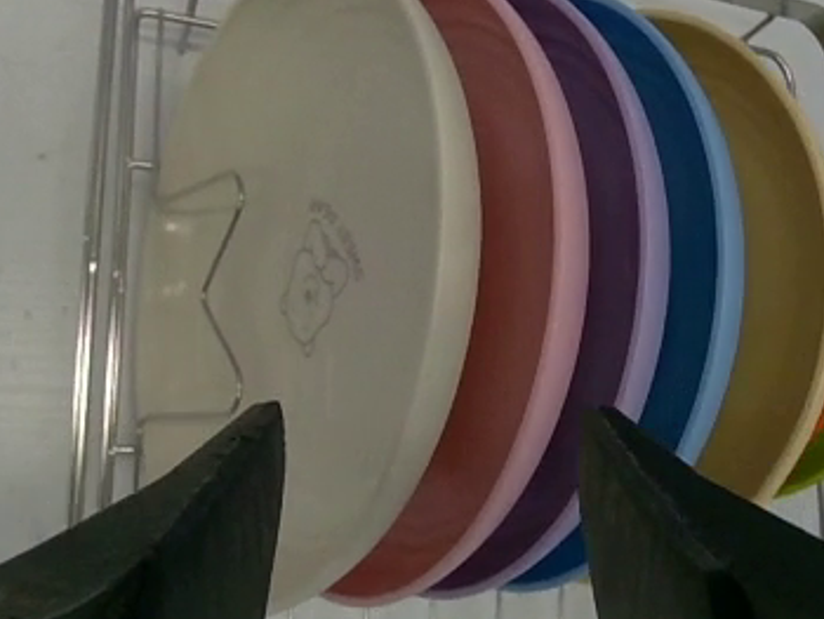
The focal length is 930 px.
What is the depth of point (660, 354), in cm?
24.4
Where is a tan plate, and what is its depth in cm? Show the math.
Position in the image: (792, 220)
Edge pixels: (734, 39), (785, 479)
Apparent span = sqrt((785 - 734)^2 + (479 - 39)^2) = 443 px
True span: about 13.3 cm
Distance = focal length * true span / apparent span = 930 * 13.3 / 443 = 27.9 cm
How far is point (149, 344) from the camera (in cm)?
36.2
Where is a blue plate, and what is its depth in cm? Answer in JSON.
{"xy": [702, 323], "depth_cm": 23.8}
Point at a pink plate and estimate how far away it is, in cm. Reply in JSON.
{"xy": [535, 236], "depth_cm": 22.4}
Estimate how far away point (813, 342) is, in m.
0.255
